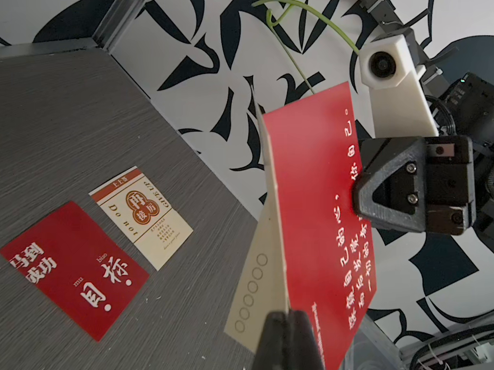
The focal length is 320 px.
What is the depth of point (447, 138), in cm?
23.1
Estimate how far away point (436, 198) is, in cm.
23.3
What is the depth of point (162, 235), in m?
0.513
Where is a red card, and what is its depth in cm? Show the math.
Location: (65, 254)
Opposite edges: (34, 225), (125, 307)
Size in the image = sqrt((125 - 34)^2 + (307 - 225)^2) = 122 px
Actual size: about 14.2 cm
Depth = focal length * actual size / size in the image = 320 * 14.2 / 122 = 37.2 cm
